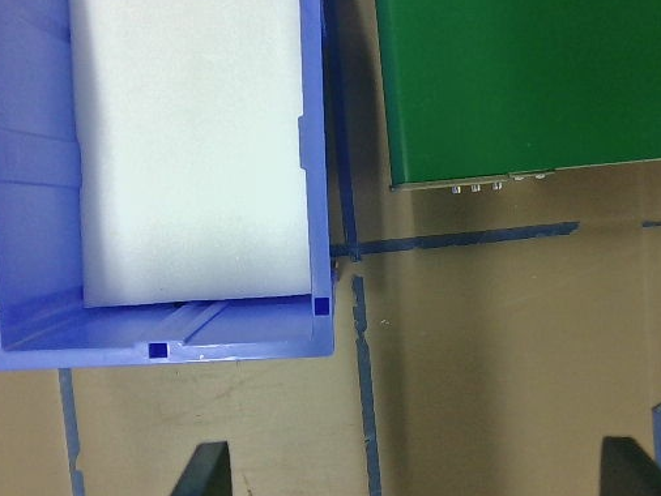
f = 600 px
1. Find the distance between point (534,75) and the camera. Tell me briefly.
Its depth is about 40.6 centimetres.
2. Please verify whether the lens is less than 50 centimetres from point (491,30).
Yes
3. Q: distance between point (534,75) and point (613,106)? Tell me briefly.
The distance is about 5.9 centimetres.
4. How far from the camera would you say point (632,294) is? Tell me briefly.
About 48.3 centimetres from the camera.
5. Distance of point (567,7) from the lens? Tell me briefly.
I'd say 40.2 centimetres.
6. Estimate the distance from the camera to point (63,231). Tell me briefly.
Close to 43.5 centimetres.
